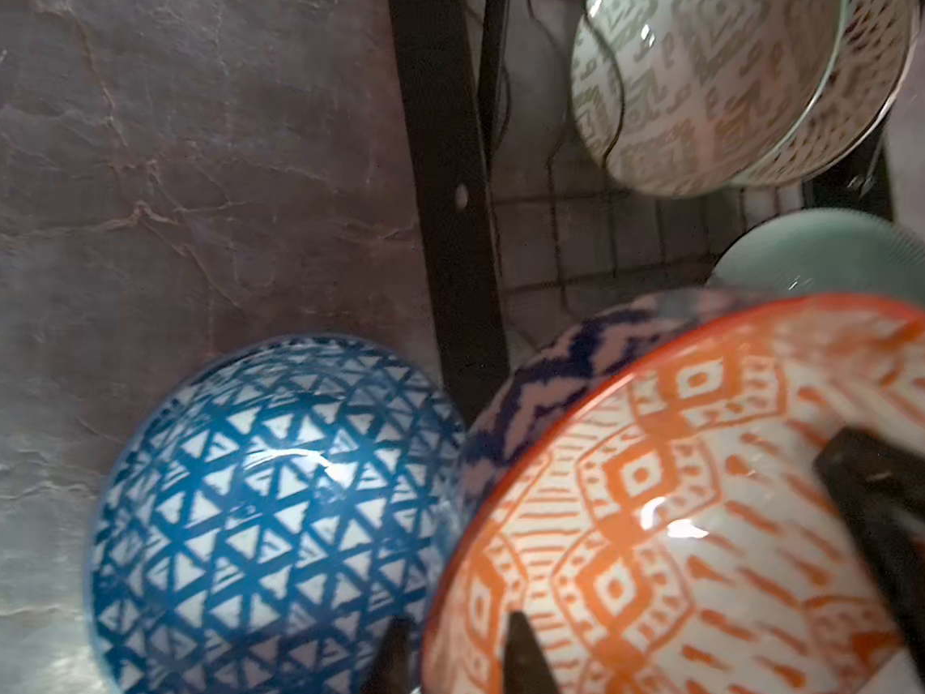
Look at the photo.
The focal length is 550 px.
Query: On which side, left or right, of the fingers is the blue bowl at (x=267, y=550)?
Result: left
Query: Quick check: fingertips to the blue bowl at (x=267, y=550), along the approach axis, how far, in cm?
Result: 7.1
